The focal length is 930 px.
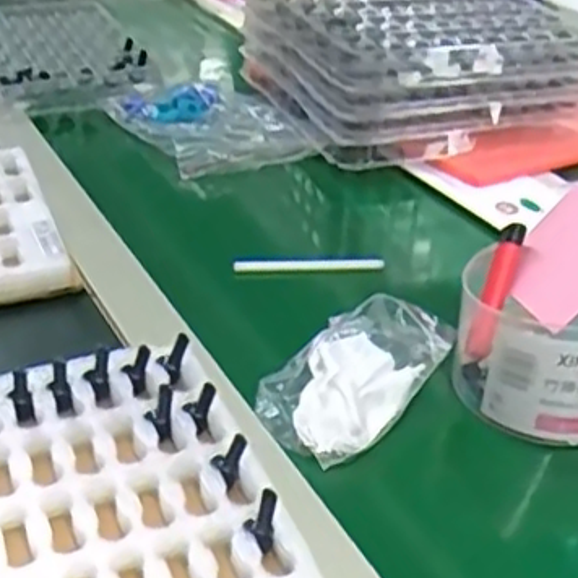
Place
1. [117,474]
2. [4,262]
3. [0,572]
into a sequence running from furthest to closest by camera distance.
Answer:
[4,262]
[117,474]
[0,572]

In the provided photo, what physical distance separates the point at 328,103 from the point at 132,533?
46.3 cm

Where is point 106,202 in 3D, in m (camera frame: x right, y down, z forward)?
(-0.175, -0.083, 0.895)

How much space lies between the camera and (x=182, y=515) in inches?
16.43

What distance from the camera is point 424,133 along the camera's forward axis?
775 millimetres

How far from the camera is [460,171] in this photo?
0.77 m

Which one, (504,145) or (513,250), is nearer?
(513,250)

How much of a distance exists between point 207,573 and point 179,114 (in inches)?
21.12

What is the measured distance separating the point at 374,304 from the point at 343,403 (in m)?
0.09

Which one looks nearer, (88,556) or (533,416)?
(88,556)

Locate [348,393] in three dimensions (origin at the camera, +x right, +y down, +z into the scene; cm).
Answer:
(3.2, 5.7, 49.9)

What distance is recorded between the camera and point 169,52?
1.21 meters

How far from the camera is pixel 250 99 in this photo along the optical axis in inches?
34.90

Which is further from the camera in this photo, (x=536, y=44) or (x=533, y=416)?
(x=536, y=44)

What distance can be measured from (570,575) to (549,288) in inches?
7.84

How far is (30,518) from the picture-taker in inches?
16.10

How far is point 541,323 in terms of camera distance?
49.3 cm

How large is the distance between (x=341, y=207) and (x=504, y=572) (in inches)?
14.63

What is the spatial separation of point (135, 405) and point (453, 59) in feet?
1.36

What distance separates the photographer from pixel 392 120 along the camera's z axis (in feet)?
2.51

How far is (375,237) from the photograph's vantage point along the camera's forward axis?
0.82 meters

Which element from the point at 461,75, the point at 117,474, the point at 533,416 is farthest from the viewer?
the point at 461,75

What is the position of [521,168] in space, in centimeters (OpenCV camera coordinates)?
(20.1, -10.4, 80.5)
